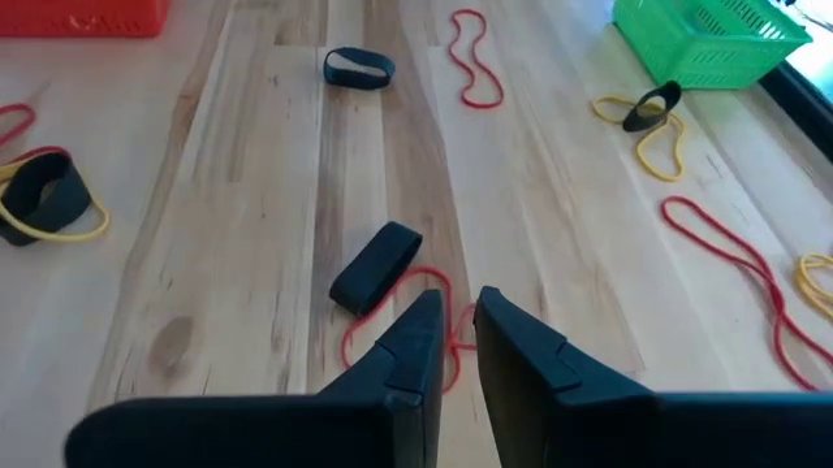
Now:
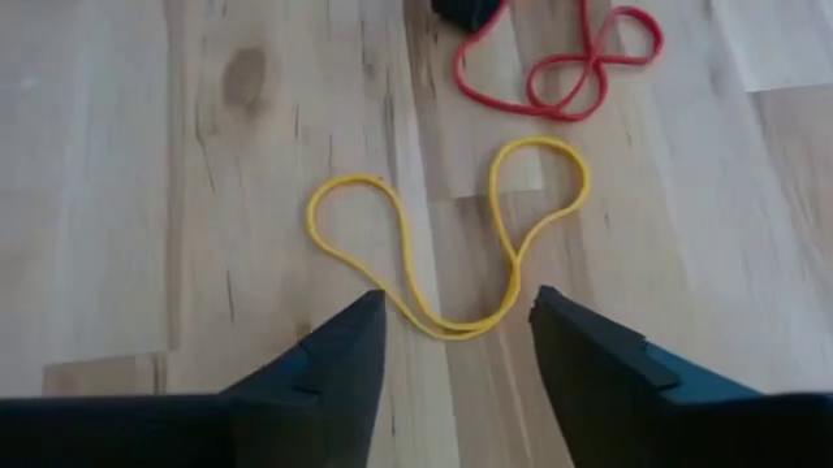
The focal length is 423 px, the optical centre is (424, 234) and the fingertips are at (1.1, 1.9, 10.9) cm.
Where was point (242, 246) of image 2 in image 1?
out of view
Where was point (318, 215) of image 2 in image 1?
out of view
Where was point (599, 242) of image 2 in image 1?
out of view
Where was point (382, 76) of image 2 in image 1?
[284, 349]
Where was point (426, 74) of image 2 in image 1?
[319, 349]
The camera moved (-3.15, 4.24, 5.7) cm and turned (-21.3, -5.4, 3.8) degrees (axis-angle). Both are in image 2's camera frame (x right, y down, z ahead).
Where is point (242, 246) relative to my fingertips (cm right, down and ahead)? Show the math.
In image 1: out of view, so can't triangulate
Estimated depth ≈ 14.9 cm
Right of the camera = (x − centre x) × depth / focal length = (242 − 424) × 14.9 / 423 = -6.4 cm
Down from the camera = (y − centre y) × depth / focal length = (246 − 234) × 14.9 / 423 = 0.4 cm
Offset = (right, down, depth) − fingertips = (-6.4, 0.4, 14.9) − (1.1, 1.9, 10.9) = (-7.5, -1.5, 4.0) cm
Would the fingertips close on that exact spot? no
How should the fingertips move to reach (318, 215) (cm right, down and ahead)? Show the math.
In image 1: out of view, so can't triangulate
Estimated depth ≈ 15.2 cm
Right of the camera = (x − centre x) × depth / focal length = (318 − 424) × 15.2 / 423 = -3.8 cm
Down from the camera = (y − centre y) × depth / focal length = (215 − 234) × 15.2 / 423 = -0.7 cm
Offset = (right, down, depth) − fingertips = (-3.8, -0.7, 15.2) − (1.1, 1.9, 10.9) = (-4.9, -2.6, 4.3) cm
Would the fingertips close on that exact spot? no
